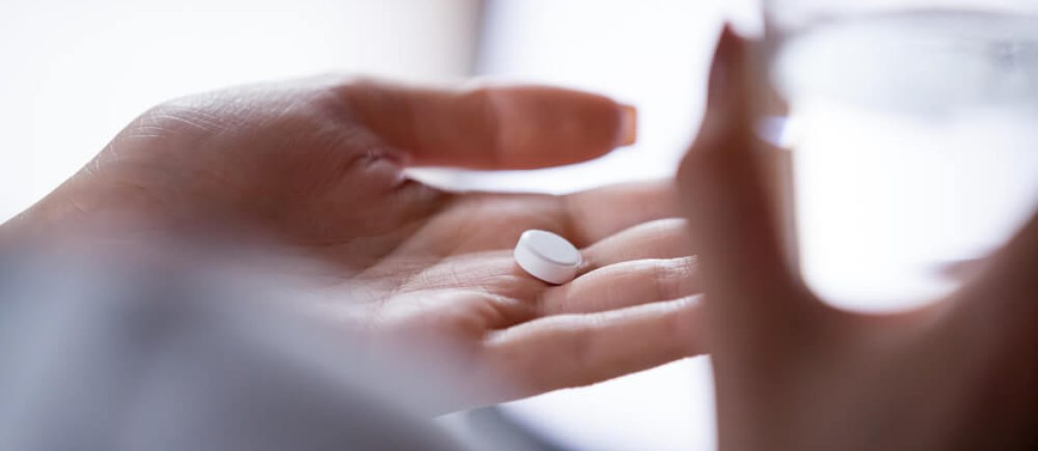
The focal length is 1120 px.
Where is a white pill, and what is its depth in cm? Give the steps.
Position in the image: (547, 257)
Endpoints: (516, 243), (576, 269)
Span in the image = √((576 - 516)² + (269 - 243)²) = 65 px
True span ≈ 1.3 cm
Distance = focal length · true span / span in the image = 1120 · 1.3 / 65 = 22.4 cm
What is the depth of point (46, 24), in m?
0.27
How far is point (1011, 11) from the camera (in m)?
0.21
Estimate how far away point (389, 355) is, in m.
0.21
